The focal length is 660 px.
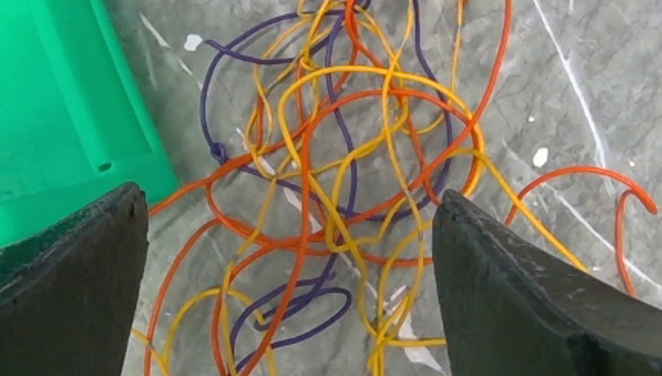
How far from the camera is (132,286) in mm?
138

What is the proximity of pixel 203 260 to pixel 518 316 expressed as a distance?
0.548ft

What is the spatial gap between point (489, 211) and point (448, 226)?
0.128 m

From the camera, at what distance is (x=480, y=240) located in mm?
111

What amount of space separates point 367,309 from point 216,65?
4.19 inches

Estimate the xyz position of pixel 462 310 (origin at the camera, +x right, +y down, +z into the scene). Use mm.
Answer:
(23, 22, 122)

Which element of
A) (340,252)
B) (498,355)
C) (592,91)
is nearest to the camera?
(498,355)

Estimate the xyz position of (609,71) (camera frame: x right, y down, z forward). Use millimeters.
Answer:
(114, -48, 270)

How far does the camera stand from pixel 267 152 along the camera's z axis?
24.5 cm

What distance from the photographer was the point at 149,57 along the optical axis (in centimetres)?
24.6

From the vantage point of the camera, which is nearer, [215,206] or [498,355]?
[498,355]

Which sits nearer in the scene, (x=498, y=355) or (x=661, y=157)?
(x=498, y=355)

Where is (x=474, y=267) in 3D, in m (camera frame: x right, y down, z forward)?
(0.024, 0.013, 0.113)

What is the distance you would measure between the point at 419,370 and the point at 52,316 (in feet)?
0.561

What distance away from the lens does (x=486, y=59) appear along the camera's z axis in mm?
264

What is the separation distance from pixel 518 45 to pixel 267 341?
153 mm

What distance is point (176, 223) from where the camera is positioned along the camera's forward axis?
0.787ft

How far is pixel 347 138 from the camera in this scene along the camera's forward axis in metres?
0.252

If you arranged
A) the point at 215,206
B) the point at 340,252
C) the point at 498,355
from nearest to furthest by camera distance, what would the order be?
the point at 498,355
the point at 215,206
the point at 340,252

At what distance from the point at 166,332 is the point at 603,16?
0.214 m

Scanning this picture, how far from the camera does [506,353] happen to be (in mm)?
95

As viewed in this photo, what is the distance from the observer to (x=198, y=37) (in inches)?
9.81
